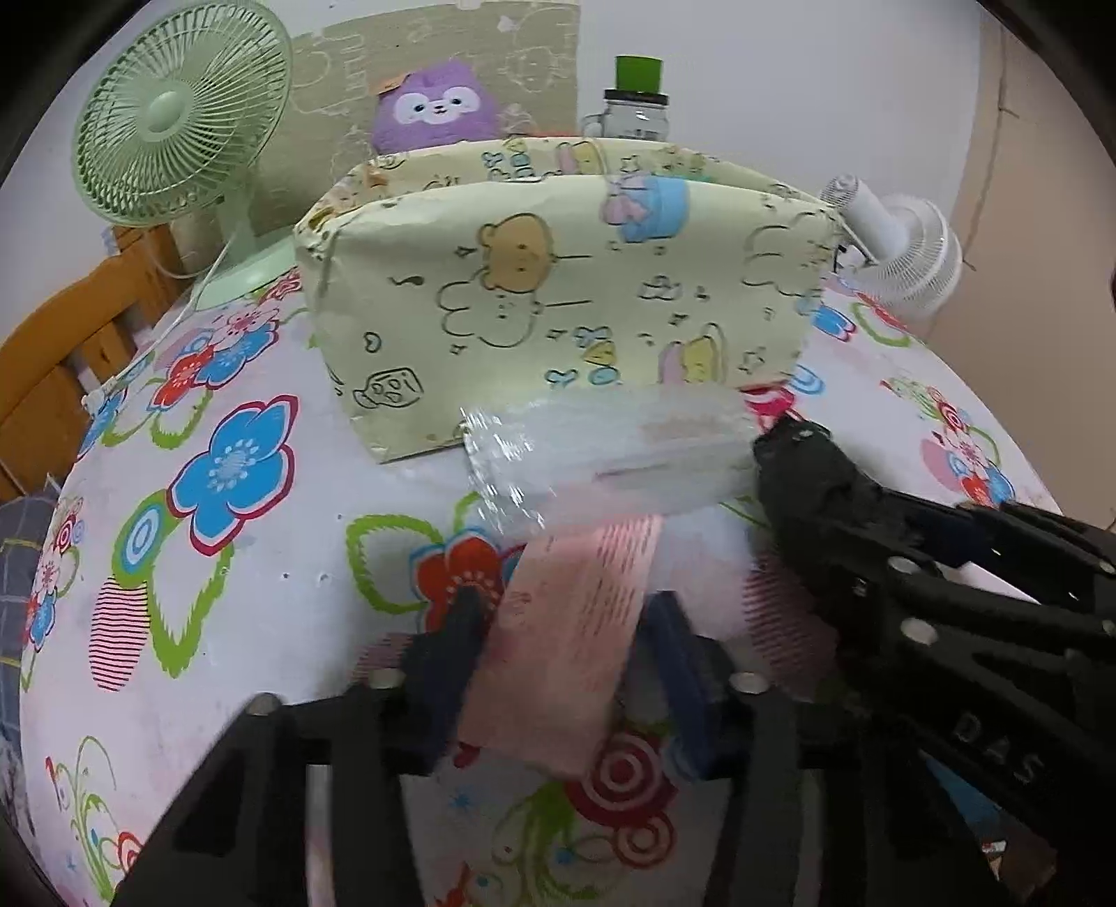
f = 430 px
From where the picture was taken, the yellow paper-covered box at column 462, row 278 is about 10.5 cm away.
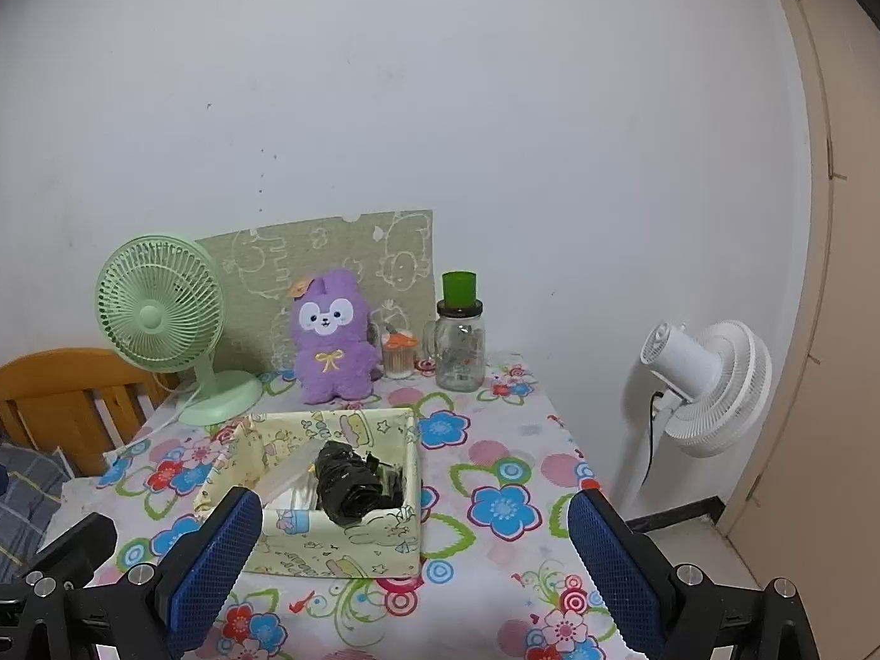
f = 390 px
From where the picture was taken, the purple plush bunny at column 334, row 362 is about 60.4 cm away.
